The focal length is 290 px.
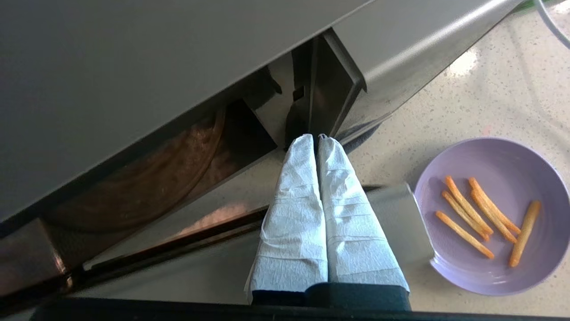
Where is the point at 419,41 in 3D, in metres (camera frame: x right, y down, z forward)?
(0.054, -0.049, 0.115)

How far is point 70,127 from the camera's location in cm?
11.5

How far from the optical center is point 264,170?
15.64 inches

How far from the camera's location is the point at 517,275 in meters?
0.358

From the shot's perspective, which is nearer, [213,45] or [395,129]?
[213,45]

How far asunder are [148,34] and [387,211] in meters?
0.119

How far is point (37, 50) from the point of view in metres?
0.116

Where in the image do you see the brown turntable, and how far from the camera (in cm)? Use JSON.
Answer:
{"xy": [178, 173], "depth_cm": 34.7}

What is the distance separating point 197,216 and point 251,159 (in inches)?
4.77

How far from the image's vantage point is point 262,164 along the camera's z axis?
399mm

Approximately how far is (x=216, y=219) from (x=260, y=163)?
97mm

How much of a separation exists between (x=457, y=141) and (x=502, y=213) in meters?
0.108

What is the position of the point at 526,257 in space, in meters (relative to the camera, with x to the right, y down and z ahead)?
(0.310, 0.122, 0.363)

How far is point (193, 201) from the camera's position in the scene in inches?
14.07

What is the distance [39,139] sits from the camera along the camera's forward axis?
11.5 centimetres

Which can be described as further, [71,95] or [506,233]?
[506,233]

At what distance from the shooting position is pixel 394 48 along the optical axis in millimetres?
115
